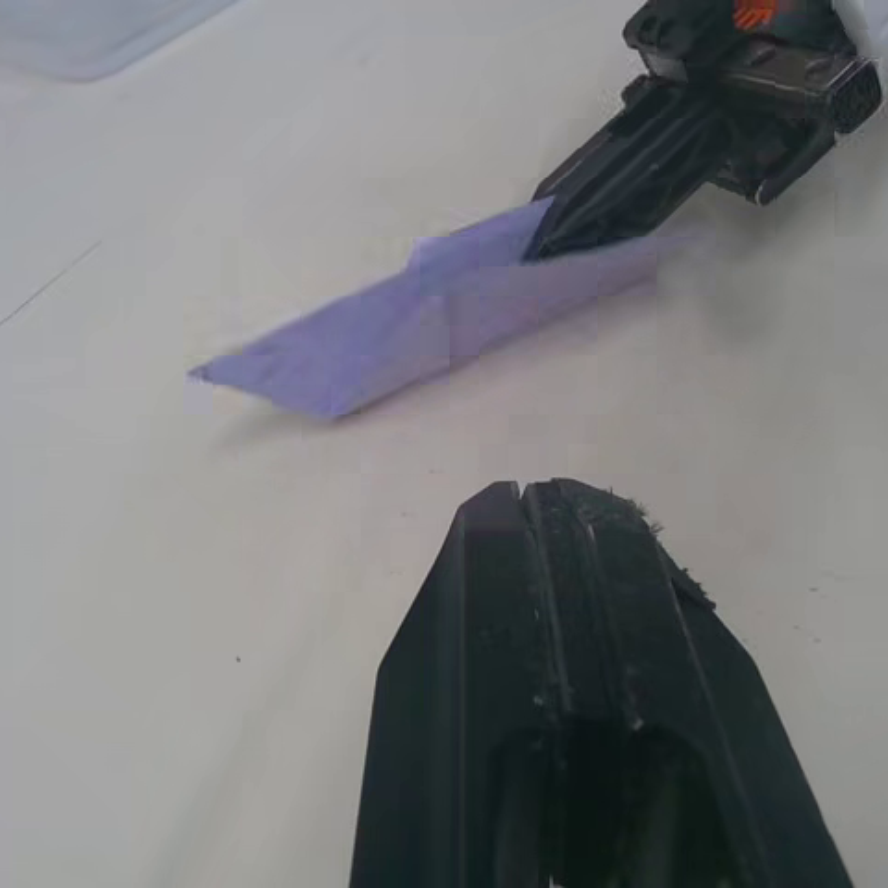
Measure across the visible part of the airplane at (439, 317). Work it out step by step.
Physical size: about 3.6 cm
Edges: (410, 256), (461, 363)
Size in pixels = sqrt((461 - 410)^2 + (363 - 256)^2) = 119 px
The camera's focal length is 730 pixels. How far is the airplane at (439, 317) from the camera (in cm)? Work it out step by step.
Distance from the camera = focal length * physical size / size in pixels = 730 * 3.6 / 119 = 22.1 cm
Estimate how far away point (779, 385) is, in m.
0.198
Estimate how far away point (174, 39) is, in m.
0.466
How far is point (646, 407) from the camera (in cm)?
20.2
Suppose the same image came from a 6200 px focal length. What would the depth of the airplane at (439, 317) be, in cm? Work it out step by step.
Distance from the camera = focal length * physical size / size in pixels = 6200 * 3.6 / 119 = 187.6 cm
